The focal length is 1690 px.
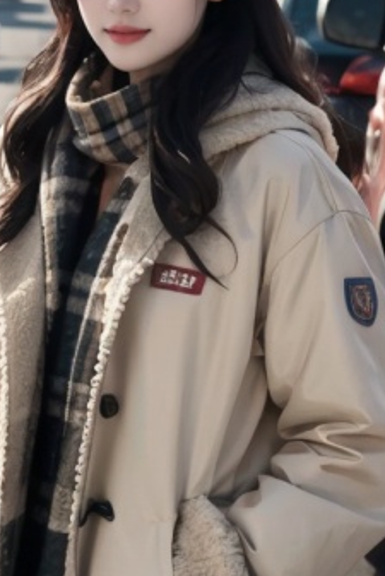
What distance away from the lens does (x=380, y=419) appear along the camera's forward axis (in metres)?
2.17

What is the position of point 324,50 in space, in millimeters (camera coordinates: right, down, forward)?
(684, -1234, 8749)

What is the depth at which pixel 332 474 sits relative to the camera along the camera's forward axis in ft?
7.13

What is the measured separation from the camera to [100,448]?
219 cm

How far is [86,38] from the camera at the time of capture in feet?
8.19

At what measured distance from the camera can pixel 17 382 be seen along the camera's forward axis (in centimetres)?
223

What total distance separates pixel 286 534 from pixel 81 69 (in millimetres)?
762

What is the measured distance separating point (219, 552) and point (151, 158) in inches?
20.3

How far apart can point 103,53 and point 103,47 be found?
15 cm

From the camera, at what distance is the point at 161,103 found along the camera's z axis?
88.3 inches

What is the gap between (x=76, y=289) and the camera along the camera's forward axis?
2273 millimetres

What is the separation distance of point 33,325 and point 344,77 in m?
6.02

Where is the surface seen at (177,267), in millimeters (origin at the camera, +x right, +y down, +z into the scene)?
(-20, -26, 2173)

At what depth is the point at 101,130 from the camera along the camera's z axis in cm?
229

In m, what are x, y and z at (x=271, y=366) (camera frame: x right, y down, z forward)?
(0.10, 0.10, 2.19)

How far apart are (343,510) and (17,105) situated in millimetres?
795

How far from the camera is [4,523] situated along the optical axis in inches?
88.1

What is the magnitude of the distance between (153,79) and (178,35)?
0.24 feet
